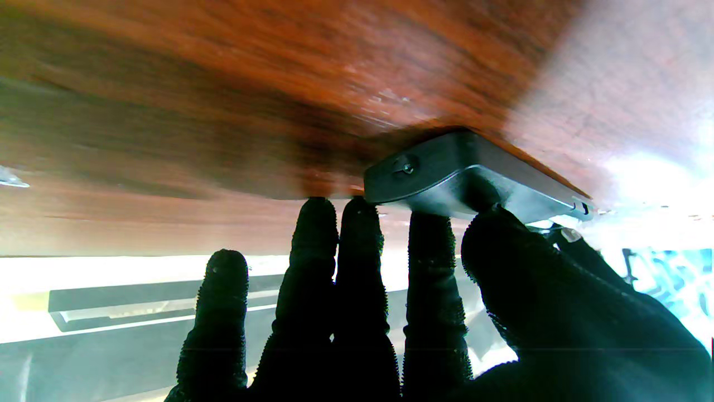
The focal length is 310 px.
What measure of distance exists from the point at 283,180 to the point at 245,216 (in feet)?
0.24

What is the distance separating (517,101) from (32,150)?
0.12 m

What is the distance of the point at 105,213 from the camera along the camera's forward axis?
146mm

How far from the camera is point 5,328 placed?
32.0 cm

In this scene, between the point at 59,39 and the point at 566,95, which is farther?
the point at 566,95

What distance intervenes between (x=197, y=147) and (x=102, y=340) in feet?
1.40

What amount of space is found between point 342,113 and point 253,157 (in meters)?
0.04

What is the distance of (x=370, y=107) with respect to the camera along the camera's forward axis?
64mm

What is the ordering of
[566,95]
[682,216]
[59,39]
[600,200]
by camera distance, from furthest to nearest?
1. [682,216]
2. [600,200]
3. [566,95]
4. [59,39]

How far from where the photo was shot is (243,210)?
0.15 metres

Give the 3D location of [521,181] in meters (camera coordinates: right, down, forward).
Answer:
(0.045, -0.006, 0.081)

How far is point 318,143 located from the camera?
0.266ft

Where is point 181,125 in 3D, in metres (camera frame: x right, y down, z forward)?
(-0.038, -0.017, 0.068)

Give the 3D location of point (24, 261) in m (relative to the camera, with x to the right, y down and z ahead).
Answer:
(-0.370, 0.066, 0.337)

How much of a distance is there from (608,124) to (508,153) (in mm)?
25

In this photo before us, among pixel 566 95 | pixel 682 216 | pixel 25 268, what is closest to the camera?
pixel 566 95

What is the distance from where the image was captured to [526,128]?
77mm

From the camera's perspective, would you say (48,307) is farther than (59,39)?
Yes

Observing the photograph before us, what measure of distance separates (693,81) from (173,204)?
0.556 ft

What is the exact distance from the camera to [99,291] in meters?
0.37

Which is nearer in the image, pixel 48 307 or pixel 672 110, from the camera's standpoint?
pixel 672 110

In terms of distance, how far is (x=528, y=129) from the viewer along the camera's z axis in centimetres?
7.8

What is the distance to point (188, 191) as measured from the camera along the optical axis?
0.12 meters
